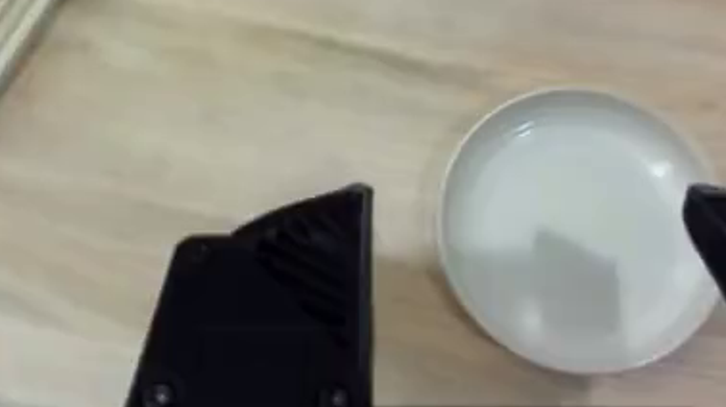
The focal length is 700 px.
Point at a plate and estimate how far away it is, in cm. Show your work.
Pixel: (579, 256)
Endpoints: (559, 88), (588, 373)
Apparent span = √((588 - 559)² + (373 - 88)²) = 286 px
Physical span ≈ 18.1 cm
Distance from the camera = focal length × physical span / apparent span = 700 × 18.1 / 286 = 44.3 cm
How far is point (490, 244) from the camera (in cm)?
44.7
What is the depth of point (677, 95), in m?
0.47
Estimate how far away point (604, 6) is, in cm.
48.7
